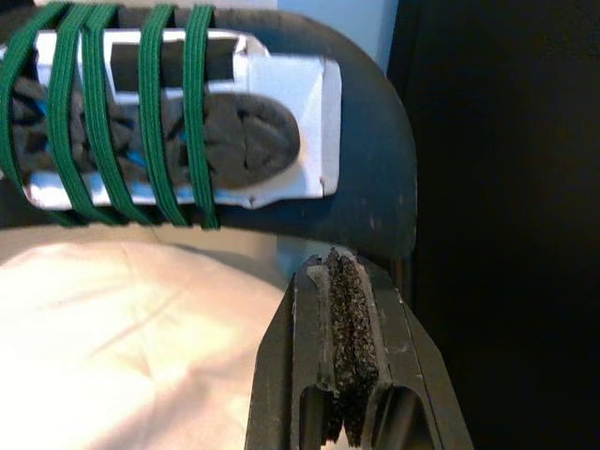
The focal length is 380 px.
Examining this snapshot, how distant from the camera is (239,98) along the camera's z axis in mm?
255

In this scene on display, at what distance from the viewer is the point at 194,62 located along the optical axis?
10.27 inches

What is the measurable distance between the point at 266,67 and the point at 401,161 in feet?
0.398

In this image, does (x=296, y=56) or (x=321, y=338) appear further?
(x=296, y=56)

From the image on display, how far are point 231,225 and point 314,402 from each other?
244 millimetres

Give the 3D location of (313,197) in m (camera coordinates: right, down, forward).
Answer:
(0.011, -0.019, 0.294)

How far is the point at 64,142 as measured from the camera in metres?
0.268

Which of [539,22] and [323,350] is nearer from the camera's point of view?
[323,350]

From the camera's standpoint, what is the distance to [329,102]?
27.3cm

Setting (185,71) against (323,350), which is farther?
(185,71)

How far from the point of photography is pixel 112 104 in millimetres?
270

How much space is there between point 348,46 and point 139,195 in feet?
0.631

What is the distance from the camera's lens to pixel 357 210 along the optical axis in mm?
299

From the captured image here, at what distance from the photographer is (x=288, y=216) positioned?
11.81 inches

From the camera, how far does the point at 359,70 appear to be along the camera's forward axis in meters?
0.280

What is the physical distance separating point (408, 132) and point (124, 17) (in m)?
0.238

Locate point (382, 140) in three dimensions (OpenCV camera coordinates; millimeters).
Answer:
(63, -61, 286)

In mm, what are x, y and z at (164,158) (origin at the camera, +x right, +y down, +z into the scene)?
(-96, -45, 271)

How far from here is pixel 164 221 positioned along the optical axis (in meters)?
0.305

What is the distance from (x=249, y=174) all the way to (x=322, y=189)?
2.32 inches

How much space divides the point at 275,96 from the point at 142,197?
0.407ft
